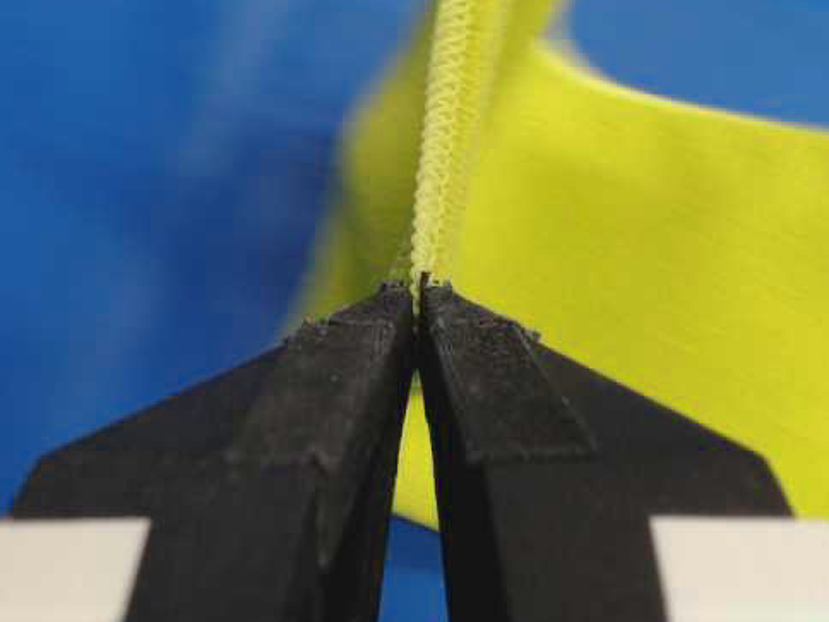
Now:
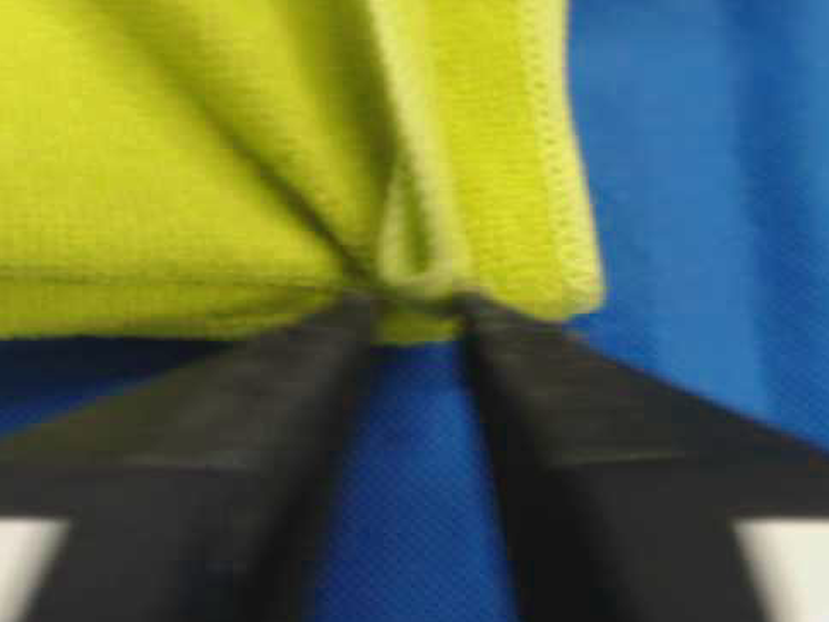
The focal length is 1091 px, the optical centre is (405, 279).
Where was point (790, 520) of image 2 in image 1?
on the gripper
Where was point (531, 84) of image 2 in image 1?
out of view
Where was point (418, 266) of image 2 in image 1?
moved
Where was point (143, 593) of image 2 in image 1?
on the gripper
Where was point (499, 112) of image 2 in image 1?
out of view
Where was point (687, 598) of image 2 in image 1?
on the gripper
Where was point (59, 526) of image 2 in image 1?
on the gripper
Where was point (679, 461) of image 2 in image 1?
on the gripper
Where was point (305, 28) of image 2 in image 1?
out of view
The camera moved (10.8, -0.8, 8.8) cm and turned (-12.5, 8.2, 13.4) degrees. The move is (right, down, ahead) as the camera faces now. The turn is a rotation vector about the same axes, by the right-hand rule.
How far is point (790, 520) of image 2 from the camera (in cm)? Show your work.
Same point in image 1: it moves with the camera, so can't triangulate
Estimated depth: about 8.5 cm
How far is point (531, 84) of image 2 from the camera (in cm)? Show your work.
Same point in image 1: out of view, so can't triangulate
Estimated depth: about 17.2 cm
